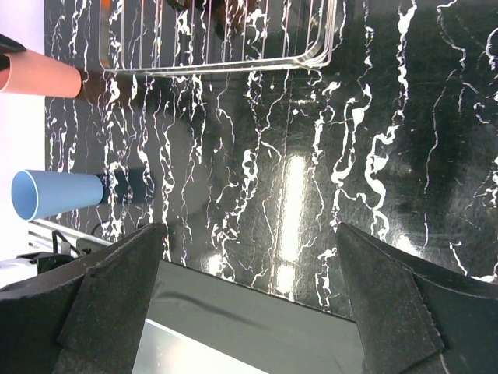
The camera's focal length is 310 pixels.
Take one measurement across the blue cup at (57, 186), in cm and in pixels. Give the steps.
Real span ≈ 7.1 cm
Endpoints: (57, 172), (57, 213)
Apparent span = 213 - 172 = 41 px
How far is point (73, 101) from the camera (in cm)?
62.6
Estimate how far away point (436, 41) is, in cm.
31.9
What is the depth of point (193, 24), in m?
0.467
